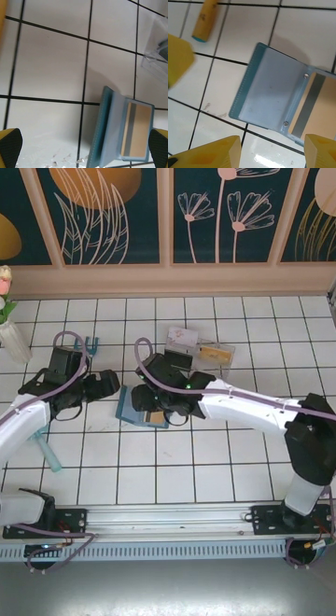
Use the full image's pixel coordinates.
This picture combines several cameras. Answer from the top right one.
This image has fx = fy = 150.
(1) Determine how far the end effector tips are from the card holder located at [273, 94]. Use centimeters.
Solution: The card holder located at [273, 94] is 10.1cm away.
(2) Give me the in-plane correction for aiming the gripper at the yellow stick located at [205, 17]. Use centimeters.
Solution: 11.2cm left and 6.9cm up, roughly.
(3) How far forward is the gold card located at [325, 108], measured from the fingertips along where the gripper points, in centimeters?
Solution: The gold card located at [325, 108] is 8.4cm ahead.
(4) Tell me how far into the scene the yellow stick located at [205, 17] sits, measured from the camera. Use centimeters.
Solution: Its depth is about 25.3cm.
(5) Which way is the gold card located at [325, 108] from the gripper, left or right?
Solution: For the gold card located at [325, 108], it's right.
